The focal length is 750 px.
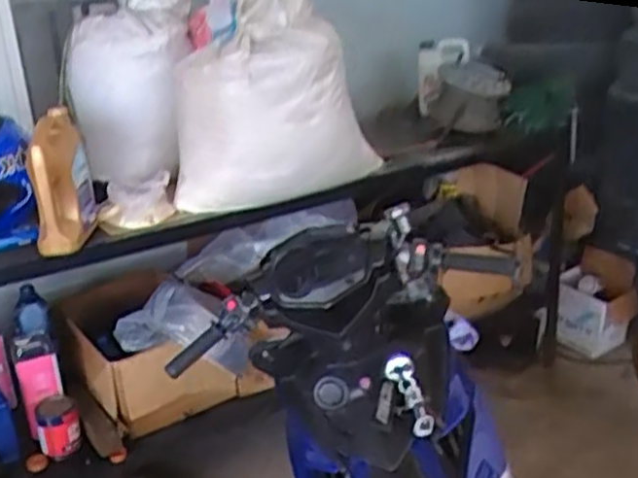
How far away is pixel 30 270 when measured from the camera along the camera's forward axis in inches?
67.33

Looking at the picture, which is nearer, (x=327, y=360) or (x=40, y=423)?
(x=327, y=360)

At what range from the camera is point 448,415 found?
142.4cm

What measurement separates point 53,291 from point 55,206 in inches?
31.82

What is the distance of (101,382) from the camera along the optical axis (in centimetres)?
200.5

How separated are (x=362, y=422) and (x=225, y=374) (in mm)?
733

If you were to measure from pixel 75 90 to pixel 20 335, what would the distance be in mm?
756

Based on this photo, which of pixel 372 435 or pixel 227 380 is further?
pixel 227 380

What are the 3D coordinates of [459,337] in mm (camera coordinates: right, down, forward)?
(412, 290, 2222)

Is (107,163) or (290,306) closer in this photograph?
(290,306)

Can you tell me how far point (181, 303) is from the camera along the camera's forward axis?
1.927 metres

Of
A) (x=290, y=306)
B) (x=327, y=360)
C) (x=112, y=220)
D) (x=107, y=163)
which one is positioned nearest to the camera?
(x=290, y=306)

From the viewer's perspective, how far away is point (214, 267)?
2.112 metres

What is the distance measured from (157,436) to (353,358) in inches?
40.05

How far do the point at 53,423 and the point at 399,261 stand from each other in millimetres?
1127

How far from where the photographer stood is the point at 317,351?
1.391m

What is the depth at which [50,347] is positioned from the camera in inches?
81.24

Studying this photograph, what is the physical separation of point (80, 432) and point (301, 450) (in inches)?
30.79

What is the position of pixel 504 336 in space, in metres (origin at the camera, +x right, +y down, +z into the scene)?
(0.684, 0.361, 2.801)

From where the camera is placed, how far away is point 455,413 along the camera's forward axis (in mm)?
1417

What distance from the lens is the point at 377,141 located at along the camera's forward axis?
8.520 feet

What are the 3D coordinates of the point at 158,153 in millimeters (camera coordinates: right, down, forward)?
(-430, -230, 1999)

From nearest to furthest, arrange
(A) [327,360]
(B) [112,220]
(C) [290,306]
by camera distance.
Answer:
(C) [290,306]
(A) [327,360]
(B) [112,220]
